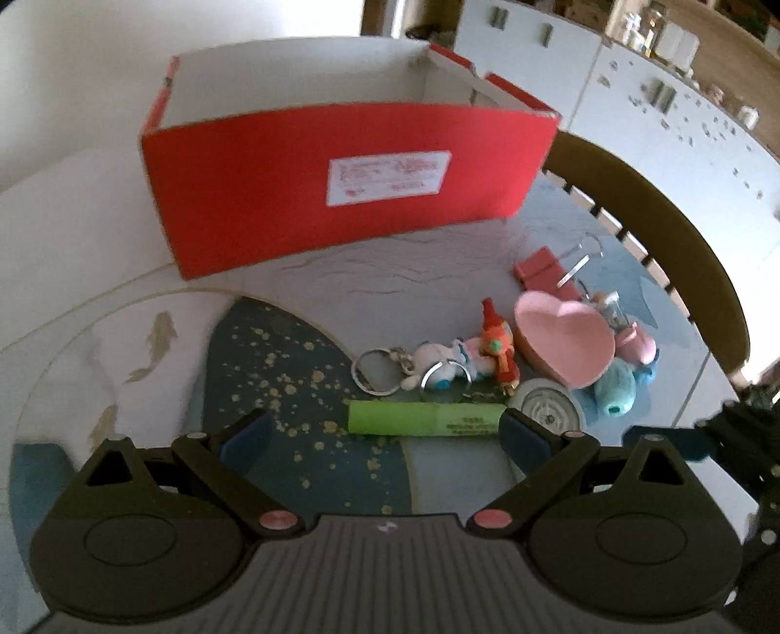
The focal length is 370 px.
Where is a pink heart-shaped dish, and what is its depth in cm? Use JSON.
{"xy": [567, 340], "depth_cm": 19.9}
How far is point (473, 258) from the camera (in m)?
0.252
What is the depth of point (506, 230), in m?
0.279
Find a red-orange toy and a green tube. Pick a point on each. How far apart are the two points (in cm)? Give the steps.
Red-orange toy: at (497, 331), depth ≈ 18.1 cm
Green tube: at (369, 417), depth ≈ 15.9 cm
Gap across the image ≈ 7.4 cm
Depth gap = 18.1 − 15.9 = 2.2 cm
Total distance = √(gap across the image² + depth gap²) = √(7.4² + 2.2²) = 7.7 cm
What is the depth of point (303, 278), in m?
0.219
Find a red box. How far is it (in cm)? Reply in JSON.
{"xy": [274, 148], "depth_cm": 15.7}
